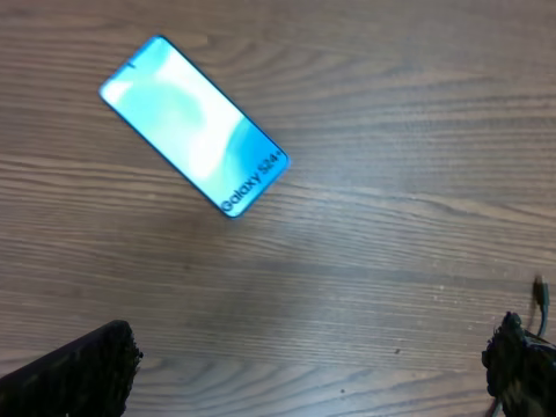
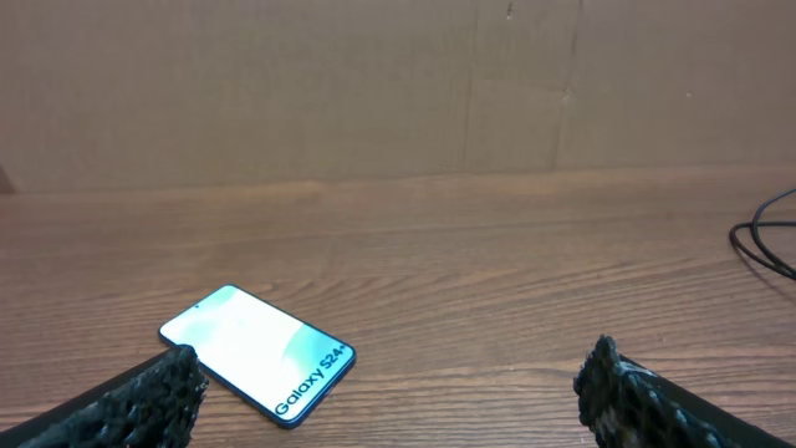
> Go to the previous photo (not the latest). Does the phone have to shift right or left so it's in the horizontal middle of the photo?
right
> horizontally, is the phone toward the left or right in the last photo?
left
